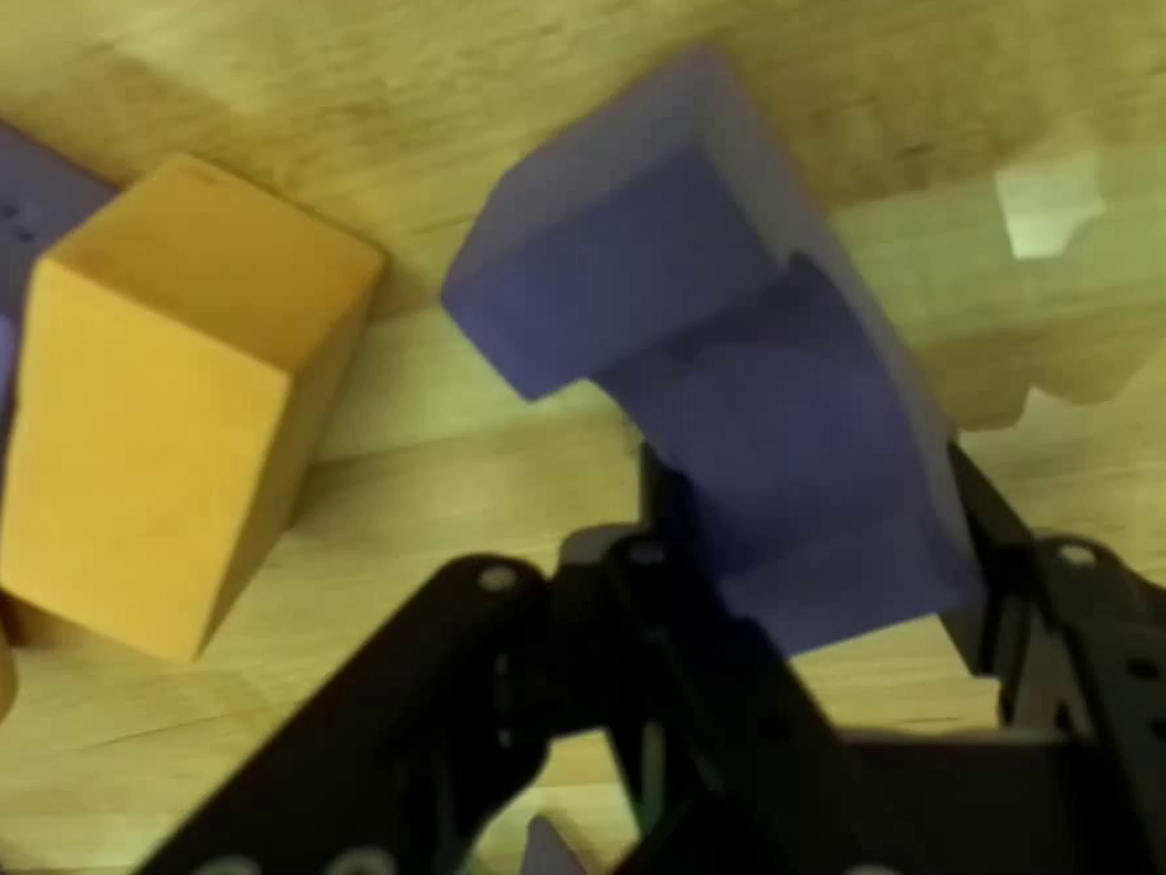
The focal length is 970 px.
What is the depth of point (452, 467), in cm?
19.0
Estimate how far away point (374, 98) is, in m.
0.149
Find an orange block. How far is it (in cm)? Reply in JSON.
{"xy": [200, 294], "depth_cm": 13.7}
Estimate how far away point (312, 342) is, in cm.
14.1
